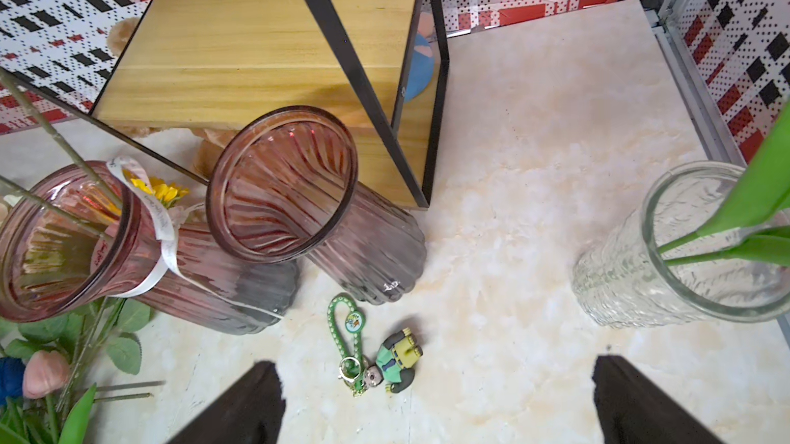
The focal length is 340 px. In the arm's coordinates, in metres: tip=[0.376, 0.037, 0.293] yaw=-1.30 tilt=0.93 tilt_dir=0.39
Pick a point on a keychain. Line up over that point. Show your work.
Keychain: at (399, 352)
Where the gripper would land: (481, 375)
Error right in the image: about -0.080 m
Error up in the image: about 0.019 m
Image right, in the arm's axes = (cos(yaw), sin(yaw)) = (cos(-1.30), sin(-1.30)) = (0.267, -0.964)
Image up, in the arm's axes = (-sin(yaw), cos(yaw)) = (0.964, 0.267)
Move = error right * image right + error up * image up = -0.080 * (0.267, -0.964) + 0.019 * (0.964, 0.267) = (-0.003, 0.082) m
Goal = tip + move = (0.376, 0.037) + (-0.003, 0.082) = (0.373, 0.119) m
Distance to move = sqrt((-0.003)^2 + 0.082^2) = 0.082 m
Already lined up (within 0.02 m)? 0.082 >= 0.02, so no
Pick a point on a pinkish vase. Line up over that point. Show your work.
Pinkish vase: at (53, 267)
Where the gripper would land: (481, 375)
Error right in the image: about -0.283 m
Error up in the image: about 0.062 m
Image right, in the arm's axes = (cos(yaw), sin(yaw)) = (cos(-1.30), sin(-1.30)) = (0.267, -0.964)
Image up, in the arm's axes = (-sin(yaw), cos(yaw)) = (0.964, 0.267)
Move = error right * image right + error up * image up = -0.283 * (0.267, -0.964) + 0.062 * (0.964, 0.267) = (-0.016, 0.289) m
Goal = tip + move = (0.376, 0.037) + (-0.016, 0.289) = (0.360, 0.326) m
Distance to move = sqrt((-0.016)^2 + 0.289^2) = 0.289 m
Already lined up (within 0.02 m)? 0.289 >= 0.02, so no
